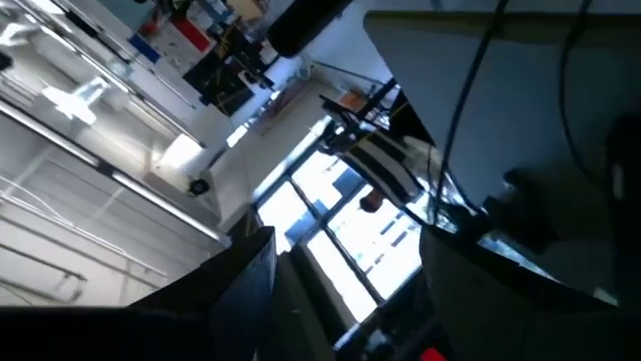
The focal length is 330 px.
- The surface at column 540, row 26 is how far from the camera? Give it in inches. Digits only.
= 8.8
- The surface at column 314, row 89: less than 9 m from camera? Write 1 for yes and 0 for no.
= 1
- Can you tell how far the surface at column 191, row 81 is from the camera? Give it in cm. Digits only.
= 269.9
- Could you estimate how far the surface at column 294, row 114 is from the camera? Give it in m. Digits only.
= 5.230
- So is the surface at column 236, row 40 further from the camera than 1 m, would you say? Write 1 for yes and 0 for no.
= 1
